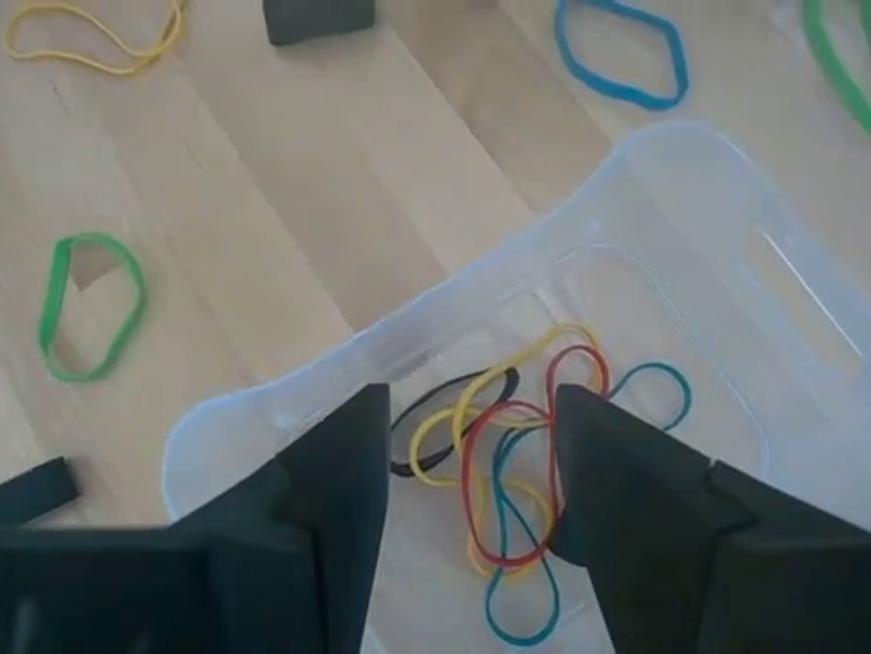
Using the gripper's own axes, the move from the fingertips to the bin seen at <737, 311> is 4.9 inches right, 1.0 inches down and 5.3 inches forward.
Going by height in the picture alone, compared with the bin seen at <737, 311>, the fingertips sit lower.
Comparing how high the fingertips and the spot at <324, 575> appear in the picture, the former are higher.
